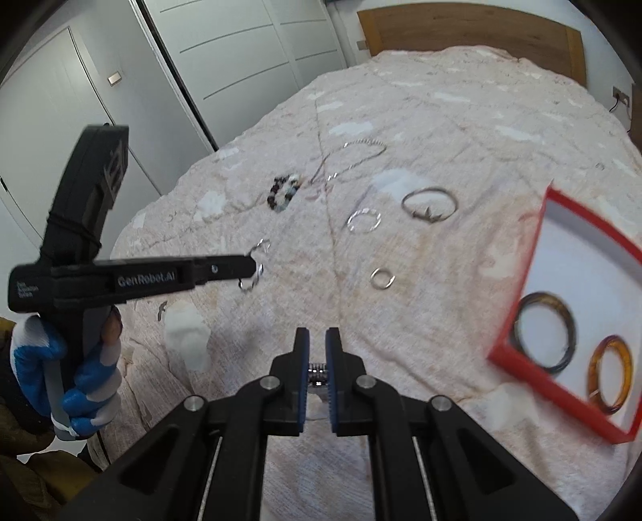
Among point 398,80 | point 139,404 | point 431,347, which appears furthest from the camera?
point 398,80

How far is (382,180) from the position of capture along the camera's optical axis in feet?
1.028

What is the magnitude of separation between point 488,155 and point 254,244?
38.7 centimetres

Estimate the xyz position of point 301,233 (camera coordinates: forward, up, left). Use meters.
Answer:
(0.303, 0.046, 0.020)

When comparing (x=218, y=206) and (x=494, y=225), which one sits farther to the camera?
(x=218, y=206)

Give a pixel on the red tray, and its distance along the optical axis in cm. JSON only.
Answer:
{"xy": [517, 360], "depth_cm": 11.7}

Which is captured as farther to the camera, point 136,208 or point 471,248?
point 136,208

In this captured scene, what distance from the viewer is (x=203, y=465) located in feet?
0.145

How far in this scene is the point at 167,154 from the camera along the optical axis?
1.178 m

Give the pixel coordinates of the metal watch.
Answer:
(317,370)

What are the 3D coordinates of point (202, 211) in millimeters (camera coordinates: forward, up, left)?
(434, 114, 224)

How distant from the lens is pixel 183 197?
1.728 ft

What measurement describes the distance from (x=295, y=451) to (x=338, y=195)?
11.65 inches

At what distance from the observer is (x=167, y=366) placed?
250 mm

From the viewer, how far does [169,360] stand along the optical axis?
0.826 ft

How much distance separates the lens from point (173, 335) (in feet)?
0.887

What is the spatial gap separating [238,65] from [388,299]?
136.6cm

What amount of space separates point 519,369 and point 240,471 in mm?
180

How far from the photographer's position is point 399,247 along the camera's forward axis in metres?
0.238
